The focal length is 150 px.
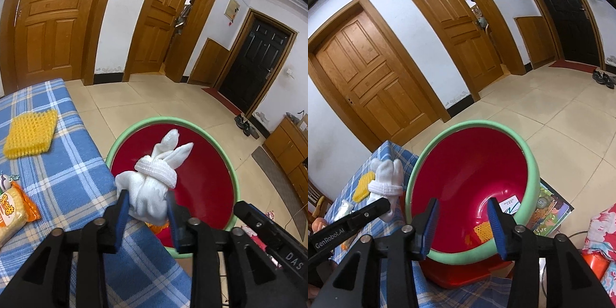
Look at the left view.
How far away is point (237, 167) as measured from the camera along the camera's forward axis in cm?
114.6

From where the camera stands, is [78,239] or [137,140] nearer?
[78,239]

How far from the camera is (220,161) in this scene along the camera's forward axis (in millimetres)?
280

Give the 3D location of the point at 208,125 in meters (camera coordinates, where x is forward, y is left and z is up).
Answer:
(1.442, -0.576, 0.299)

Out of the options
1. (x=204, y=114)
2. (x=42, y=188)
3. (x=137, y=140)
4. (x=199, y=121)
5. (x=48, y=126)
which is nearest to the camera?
(x=42, y=188)

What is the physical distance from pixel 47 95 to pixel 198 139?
0.325 m

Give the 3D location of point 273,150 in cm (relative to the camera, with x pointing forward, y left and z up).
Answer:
(151.3, -166.7, 5.8)

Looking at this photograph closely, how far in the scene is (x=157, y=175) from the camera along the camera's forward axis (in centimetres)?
10.9

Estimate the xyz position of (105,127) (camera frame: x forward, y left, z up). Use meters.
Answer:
(1.006, 0.349, 0.195)

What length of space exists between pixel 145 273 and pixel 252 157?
1.667 metres

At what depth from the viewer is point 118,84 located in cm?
146.3

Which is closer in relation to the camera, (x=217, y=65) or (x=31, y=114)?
(x=31, y=114)

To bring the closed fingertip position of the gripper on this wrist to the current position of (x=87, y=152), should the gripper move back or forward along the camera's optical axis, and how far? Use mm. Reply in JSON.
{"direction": "forward", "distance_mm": 38}

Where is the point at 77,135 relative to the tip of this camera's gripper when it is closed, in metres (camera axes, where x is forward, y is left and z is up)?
(0.049, 0.102, 0.064)

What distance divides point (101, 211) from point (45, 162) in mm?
92

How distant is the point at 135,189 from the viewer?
0.107 m

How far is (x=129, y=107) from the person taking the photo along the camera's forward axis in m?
1.243

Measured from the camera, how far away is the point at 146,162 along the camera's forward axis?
0.114 metres

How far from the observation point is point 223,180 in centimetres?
27.0

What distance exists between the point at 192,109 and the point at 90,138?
5.085 feet

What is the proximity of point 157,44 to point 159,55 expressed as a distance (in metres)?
0.205

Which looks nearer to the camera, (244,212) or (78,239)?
(78,239)

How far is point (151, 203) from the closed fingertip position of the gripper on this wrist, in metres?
0.026

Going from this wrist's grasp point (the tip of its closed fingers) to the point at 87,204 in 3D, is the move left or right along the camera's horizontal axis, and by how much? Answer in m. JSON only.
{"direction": "left", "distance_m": 0.064}

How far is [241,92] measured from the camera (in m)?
2.158

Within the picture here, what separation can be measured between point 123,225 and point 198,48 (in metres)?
2.347

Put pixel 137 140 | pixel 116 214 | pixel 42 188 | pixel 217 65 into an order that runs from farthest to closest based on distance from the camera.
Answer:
1. pixel 217 65
2. pixel 137 140
3. pixel 42 188
4. pixel 116 214
